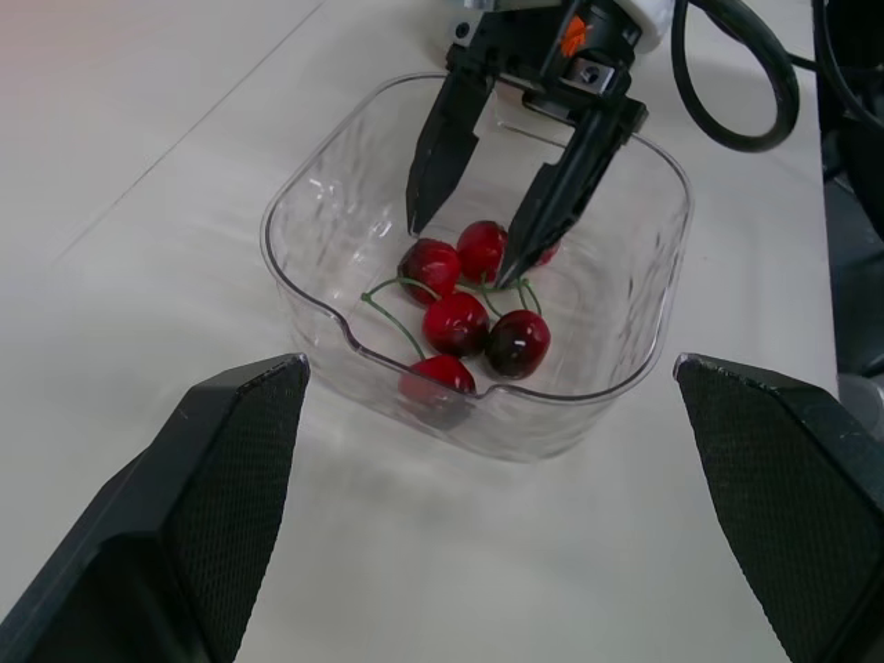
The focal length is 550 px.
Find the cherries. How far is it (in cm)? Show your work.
Pixel: (456, 319)
Endpoints: (424, 314), (486, 332)
Span in the image = sqrt((486 - 424)**2 + (332 - 314)**2) = 65 px
True span ~ 2.9 cm
Depth = focal length * true span / span in the image = 550 * 2.9 / 65 = 24.5 cm
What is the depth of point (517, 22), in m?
0.196
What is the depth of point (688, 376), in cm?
9.8
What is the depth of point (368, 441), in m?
0.232
